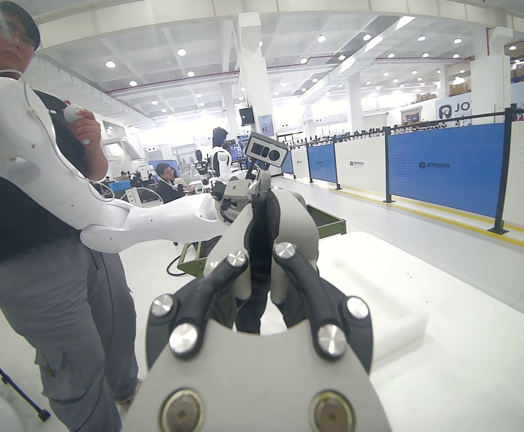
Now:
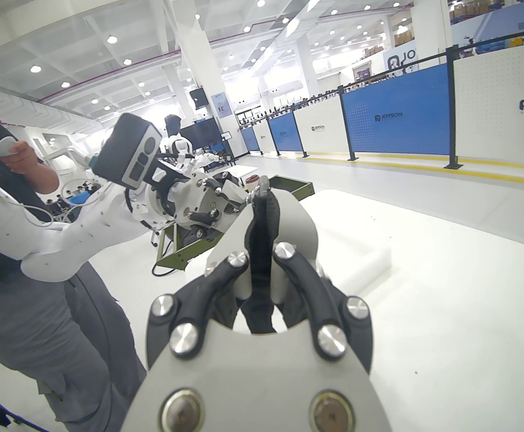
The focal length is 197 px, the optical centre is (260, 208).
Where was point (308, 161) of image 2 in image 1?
[340, 194]
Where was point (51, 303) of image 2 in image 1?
[73, 280]
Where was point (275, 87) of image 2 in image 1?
[319, 117]
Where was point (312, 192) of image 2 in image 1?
[344, 231]
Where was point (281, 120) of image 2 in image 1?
[321, 149]
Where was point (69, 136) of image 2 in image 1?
[125, 128]
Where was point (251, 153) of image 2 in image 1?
[284, 175]
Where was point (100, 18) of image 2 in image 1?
[174, 31]
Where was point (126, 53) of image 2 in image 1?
[191, 66]
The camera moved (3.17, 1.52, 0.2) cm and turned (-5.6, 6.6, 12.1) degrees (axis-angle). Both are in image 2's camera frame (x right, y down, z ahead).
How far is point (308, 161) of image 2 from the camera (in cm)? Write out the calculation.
Same point in image 1: (340, 194)
Lens distortion: small
Without the rotation = (340, 194) rotated by (5.6, -6.6, -12.1) degrees = (309, 162)
Disparity in x = 309 - 308 = 1 px, too small to triangulate
Estimated depth ~ 415.7 cm
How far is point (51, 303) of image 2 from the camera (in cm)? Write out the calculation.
Same point in image 1: (73, 280)
Lens distortion: too large to triangulate
Estimated depth ~ 59.5 cm
